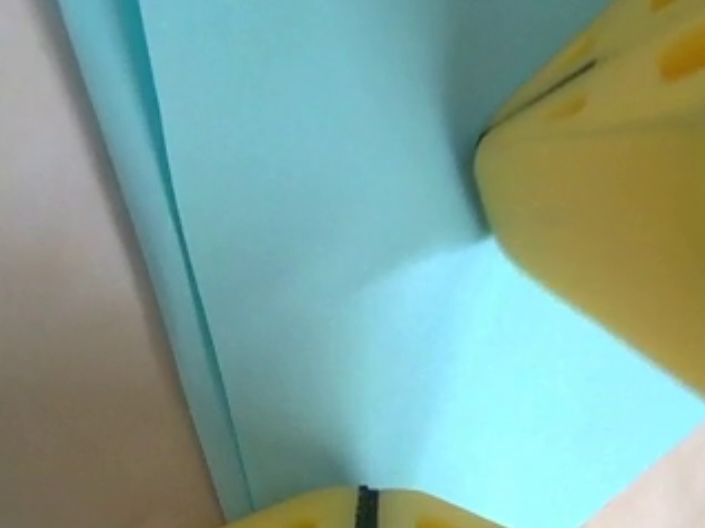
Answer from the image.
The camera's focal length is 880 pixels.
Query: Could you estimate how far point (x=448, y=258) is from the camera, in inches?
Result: 4 in.
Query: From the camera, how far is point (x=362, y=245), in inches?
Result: 4 in.
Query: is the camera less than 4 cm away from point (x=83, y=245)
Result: No.
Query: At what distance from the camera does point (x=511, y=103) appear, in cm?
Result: 10 cm.
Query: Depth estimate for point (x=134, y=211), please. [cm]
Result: 8 cm.
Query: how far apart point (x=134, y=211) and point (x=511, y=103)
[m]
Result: 0.04 m.
